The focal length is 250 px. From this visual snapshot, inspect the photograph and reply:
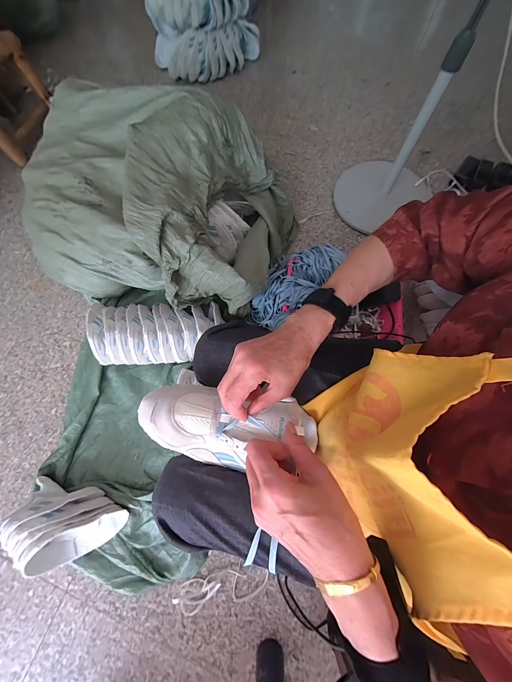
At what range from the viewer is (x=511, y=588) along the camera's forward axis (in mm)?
161

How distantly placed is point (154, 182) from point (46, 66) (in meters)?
1.451

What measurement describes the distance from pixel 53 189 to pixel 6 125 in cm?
91.8

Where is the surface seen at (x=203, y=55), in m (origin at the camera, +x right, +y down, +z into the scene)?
(-0.243, -1.329, 1.153)

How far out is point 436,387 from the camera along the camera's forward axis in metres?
0.234

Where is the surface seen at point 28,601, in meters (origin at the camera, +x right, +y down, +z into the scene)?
(-0.609, 0.699, 0.664)

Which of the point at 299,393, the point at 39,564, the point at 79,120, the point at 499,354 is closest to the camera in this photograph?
the point at 499,354

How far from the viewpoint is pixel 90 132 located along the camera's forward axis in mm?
769

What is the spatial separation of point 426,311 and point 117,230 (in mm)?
1004

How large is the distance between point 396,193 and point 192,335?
3.905 feet

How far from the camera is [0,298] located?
0.942 metres

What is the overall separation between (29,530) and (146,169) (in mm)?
946

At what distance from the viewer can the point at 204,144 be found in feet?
2.403

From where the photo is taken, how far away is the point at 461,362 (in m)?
0.225

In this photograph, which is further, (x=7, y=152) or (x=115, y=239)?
(x=7, y=152)

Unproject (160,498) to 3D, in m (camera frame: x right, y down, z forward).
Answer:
(-0.129, 0.213, 0.334)

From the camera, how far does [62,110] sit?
776 millimetres

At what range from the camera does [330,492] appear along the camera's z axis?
0.220m

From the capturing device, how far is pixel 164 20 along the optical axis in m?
1.049

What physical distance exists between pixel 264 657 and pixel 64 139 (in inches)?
59.59

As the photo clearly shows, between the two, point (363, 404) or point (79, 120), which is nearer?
point (363, 404)

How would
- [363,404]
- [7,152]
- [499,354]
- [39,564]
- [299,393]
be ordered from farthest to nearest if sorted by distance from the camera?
[7,152] > [39,564] > [299,393] > [363,404] > [499,354]

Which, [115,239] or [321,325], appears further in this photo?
[115,239]
